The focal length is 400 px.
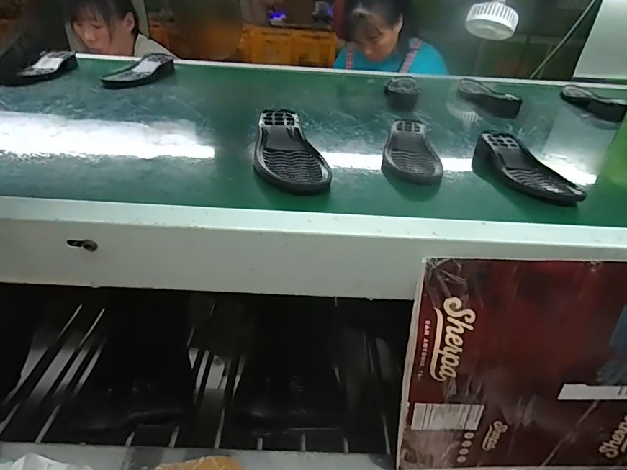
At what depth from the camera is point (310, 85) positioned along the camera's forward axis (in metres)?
0.98

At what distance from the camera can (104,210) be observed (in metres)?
0.39

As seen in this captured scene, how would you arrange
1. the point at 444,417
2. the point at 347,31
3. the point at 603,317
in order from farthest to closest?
the point at 347,31 > the point at 444,417 > the point at 603,317

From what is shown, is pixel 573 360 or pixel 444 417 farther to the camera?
pixel 444 417

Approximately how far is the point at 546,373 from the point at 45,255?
0.54 metres

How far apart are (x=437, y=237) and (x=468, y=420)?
0.25 metres

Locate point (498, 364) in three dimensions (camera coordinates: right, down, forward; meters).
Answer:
(0.201, 0.141, 0.432)

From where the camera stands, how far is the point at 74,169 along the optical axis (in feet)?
1.65

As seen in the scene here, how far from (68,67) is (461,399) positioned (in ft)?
3.50

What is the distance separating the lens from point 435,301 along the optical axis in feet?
1.34

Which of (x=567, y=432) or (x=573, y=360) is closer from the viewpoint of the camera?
(x=573, y=360)

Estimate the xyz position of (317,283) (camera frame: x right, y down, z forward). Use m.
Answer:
(0.004, 0.053, 0.429)

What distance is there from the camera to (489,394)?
45.3 centimetres

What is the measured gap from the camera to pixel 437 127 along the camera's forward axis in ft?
2.42

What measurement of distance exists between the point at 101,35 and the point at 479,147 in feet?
4.24

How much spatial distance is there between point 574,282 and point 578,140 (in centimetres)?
123.6

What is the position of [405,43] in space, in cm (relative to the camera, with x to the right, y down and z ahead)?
(31.9, -66.0, 143.1)

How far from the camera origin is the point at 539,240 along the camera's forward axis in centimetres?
39.4

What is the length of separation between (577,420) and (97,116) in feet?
2.73

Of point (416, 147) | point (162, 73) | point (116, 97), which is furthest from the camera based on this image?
point (162, 73)

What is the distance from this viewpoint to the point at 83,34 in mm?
1329

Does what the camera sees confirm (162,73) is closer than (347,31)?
Yes

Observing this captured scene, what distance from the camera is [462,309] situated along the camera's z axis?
1.349ft
